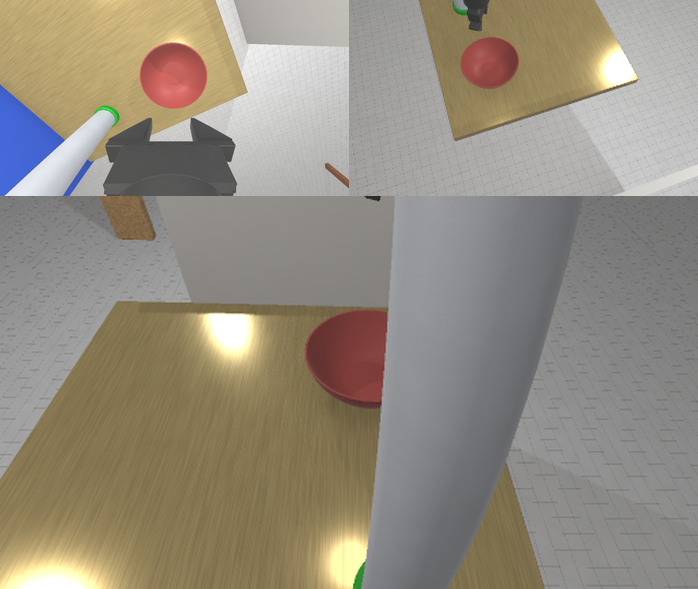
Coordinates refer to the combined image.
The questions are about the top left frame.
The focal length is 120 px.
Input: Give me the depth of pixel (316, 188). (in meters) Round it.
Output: 1.64 m
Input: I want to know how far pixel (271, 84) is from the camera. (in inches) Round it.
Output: 43 in
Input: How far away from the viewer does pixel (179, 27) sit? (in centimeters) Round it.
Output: 36 cm
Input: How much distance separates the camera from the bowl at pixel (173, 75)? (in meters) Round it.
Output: 0.41 m
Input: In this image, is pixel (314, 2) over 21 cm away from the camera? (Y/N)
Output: Y
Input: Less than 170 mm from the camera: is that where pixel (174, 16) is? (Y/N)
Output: N
